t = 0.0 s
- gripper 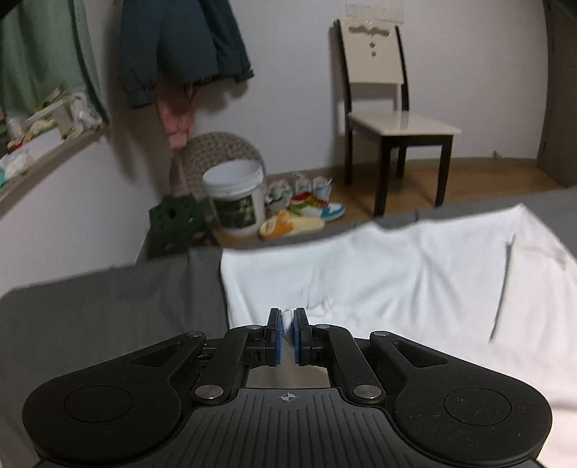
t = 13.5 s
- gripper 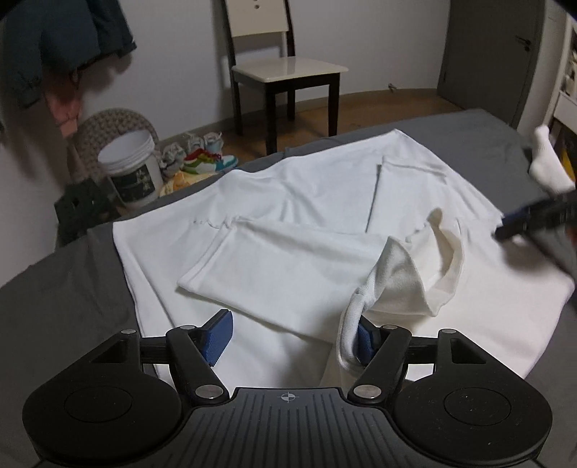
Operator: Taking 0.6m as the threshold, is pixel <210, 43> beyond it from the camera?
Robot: Yep
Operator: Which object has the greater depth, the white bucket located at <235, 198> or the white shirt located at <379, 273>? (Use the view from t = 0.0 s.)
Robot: My answer is the white bucket.
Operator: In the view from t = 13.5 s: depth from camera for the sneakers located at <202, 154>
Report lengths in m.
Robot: Estimated at 1.073m.
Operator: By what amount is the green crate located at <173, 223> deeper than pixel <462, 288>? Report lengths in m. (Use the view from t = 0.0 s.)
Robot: Estimated 0.660m.
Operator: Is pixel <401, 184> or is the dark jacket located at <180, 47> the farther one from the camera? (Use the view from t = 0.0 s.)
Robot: Pixel <401, 184> is the farther one.
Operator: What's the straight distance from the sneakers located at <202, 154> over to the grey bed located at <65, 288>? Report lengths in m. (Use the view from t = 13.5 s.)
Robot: About 0.960m apart.
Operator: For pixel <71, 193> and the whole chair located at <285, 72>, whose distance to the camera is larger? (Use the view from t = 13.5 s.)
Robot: The farther one is the whole chair located at <285, 72>.
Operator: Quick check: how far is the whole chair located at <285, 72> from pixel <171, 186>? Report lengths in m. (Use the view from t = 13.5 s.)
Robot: That's roughly 0.655m.
